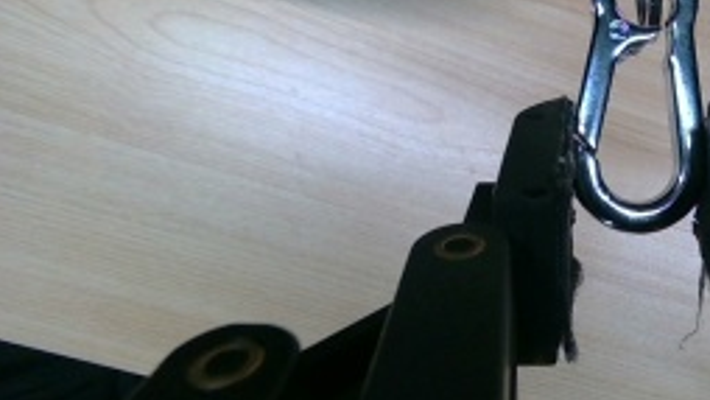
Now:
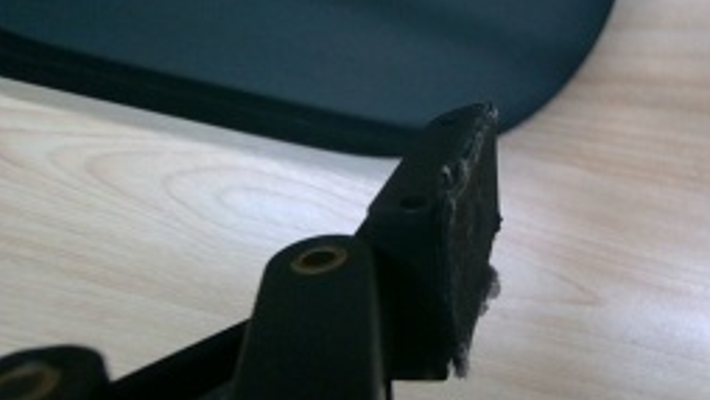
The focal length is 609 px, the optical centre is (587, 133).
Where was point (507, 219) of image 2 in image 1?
[477, 63]
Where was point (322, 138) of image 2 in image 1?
out of view
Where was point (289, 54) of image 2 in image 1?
out of view
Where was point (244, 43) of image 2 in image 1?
out of view
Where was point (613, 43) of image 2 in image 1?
out of view
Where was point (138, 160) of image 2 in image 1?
out of view
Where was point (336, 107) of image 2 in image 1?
out of view
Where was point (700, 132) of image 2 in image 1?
out of view
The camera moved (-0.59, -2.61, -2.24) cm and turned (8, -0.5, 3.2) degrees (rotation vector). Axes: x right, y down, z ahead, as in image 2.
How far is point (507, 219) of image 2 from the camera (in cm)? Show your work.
In image 1: (477, 63)
Lens distortion: small
With the camera's turn undone = (477, 63) rotated by (-8, 0.5, -3.2) degrees = (482, 154)
Shift in y = 154 - 219 = -65 px
Pixels from centre = 154 - 133 = 21 px
Depth = (focal length × move down - pixels from centre × move ahead) / shift = (609 × (-2.61) - 21 × (-2.24)) / (-65) = (-1589.49 - (-47.04)) / (-65) = -1542.45 / (-65) = 23.7 cm
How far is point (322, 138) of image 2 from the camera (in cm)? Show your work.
In image 1: out of view, so can't triangulate
Estimated depth ≈ 22.4 cm
